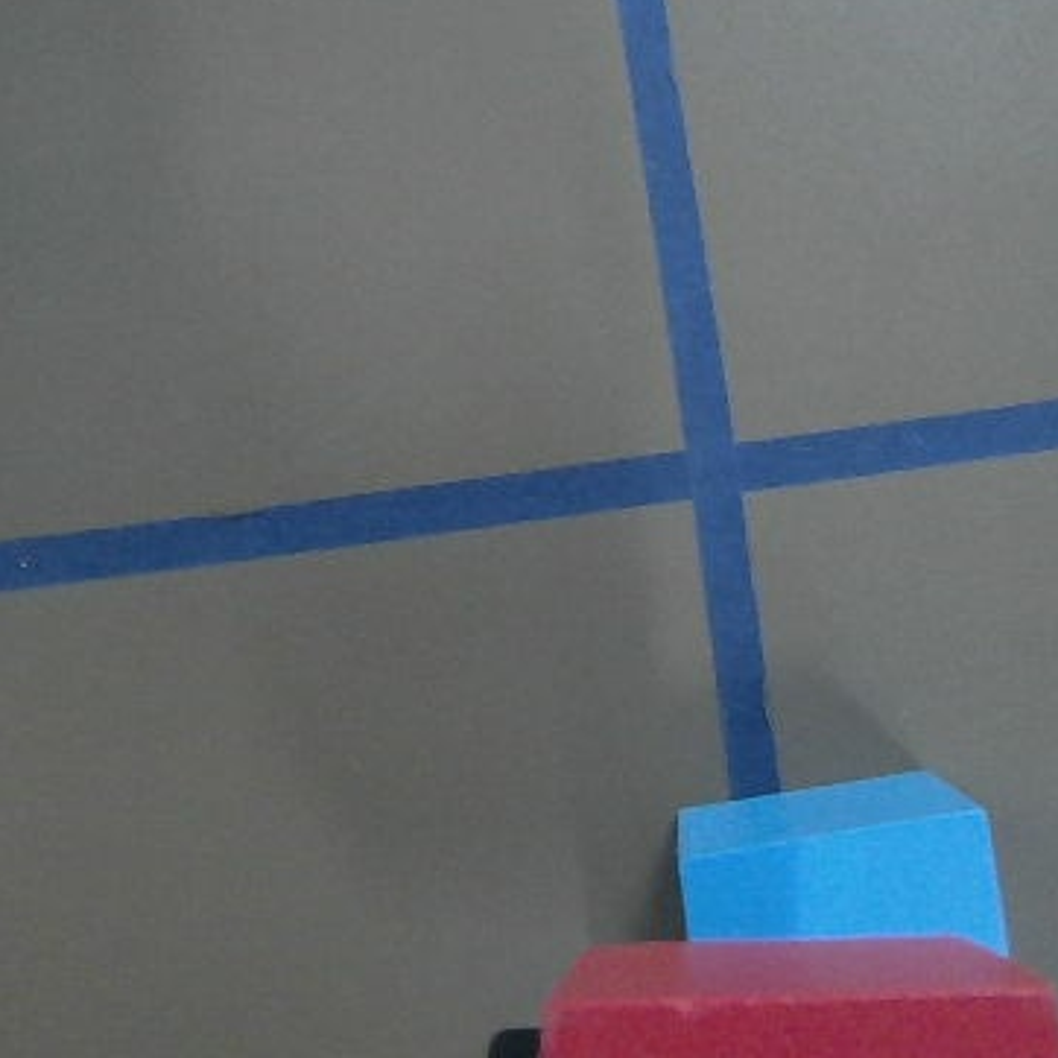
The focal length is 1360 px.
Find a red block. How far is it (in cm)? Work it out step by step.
Location: (805, 1001)
Edge pixels: (553, 998), (1056, 998)
Size in the image = 1056 - 553 = 503 px
Real size ≈ 5.5 cm
Depth = focal length · real size / size in the image = 1360 · 5.5 / 503 = 14.9 cm
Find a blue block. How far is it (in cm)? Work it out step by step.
Location: (837, 869)
Edge pixels: (680, 850), (999, 865)
Size in the image = √((999 - 680)² + (865 - 850)²) = 319 px
Real size ≈ 4.7 cm
Depth = focal length · real size / size in the image = 1360 · 4.7 / 319 = 20.0 cm
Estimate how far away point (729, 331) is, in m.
0.260
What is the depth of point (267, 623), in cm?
25.0
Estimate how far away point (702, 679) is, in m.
0.250
